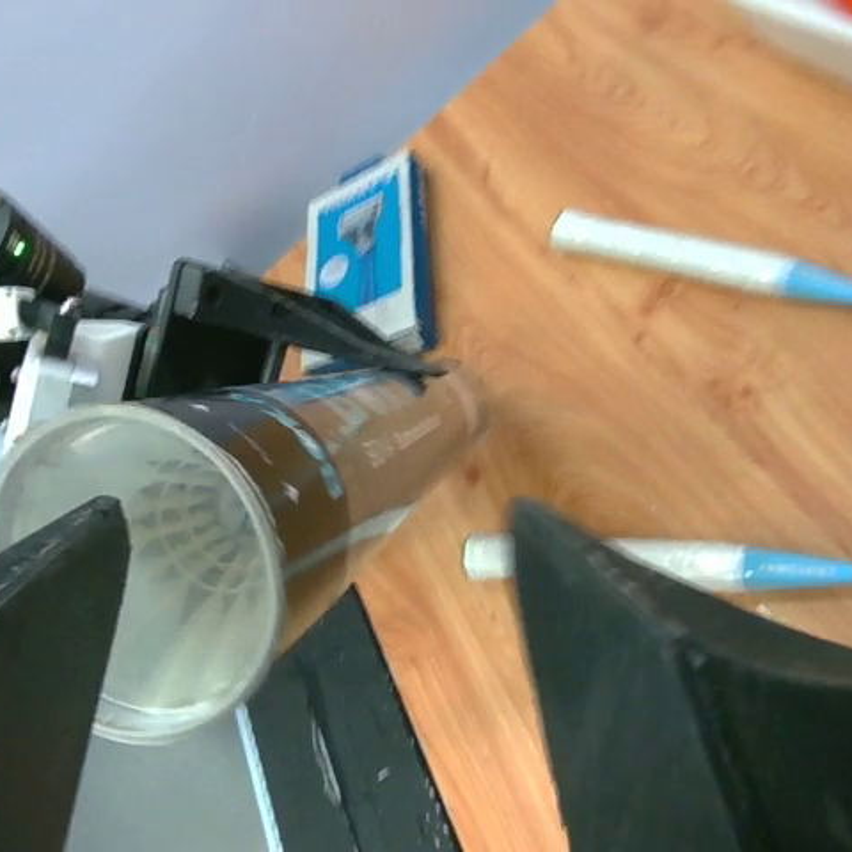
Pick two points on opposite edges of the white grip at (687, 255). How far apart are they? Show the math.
Physical size ≈ 15.5 cm
Endpoints: (552, 227), (783, 276)
Size in pixels = √((783 − 552)² + (276 − 227)²) = 236 px
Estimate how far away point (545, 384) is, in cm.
52.4
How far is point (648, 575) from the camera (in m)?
0.10
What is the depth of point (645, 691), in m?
0.09
